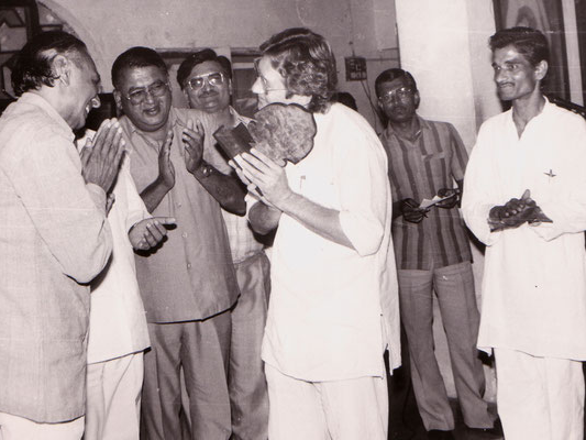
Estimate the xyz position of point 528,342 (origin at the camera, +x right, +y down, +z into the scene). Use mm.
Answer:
(1015, 529, 3033)

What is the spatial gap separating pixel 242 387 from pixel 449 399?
1.46 meters

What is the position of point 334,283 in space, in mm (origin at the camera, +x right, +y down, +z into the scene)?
(138, 208, 2309)

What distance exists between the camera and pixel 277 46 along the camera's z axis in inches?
93.2

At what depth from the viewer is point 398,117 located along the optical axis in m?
4.22

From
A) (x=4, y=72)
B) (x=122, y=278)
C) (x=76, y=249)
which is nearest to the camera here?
(x=76, y=249)

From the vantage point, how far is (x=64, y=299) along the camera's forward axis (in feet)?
7.01

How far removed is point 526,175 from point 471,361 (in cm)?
135

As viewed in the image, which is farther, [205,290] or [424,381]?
[424,381]

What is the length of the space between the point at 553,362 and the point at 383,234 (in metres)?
1.20

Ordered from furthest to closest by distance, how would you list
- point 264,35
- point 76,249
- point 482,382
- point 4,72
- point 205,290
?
point 264,35 > point 4,72 > point 482,382 > point 205,290 > point 76,249

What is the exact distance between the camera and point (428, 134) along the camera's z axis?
163 inches

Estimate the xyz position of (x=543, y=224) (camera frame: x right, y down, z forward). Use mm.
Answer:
(1050, 21, 2946)

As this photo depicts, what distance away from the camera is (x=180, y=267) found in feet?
11.0

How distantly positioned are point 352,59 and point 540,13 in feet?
16.1

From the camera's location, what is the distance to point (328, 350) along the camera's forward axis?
230 cm

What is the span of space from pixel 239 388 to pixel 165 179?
1.22 m

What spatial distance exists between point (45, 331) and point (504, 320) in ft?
6.55

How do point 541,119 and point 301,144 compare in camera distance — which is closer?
point 301,144

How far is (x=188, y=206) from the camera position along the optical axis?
3.40 metres

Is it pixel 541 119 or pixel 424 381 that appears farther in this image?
pixel 424 381

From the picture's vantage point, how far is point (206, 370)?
344 cm

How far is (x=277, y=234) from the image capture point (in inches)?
96.4
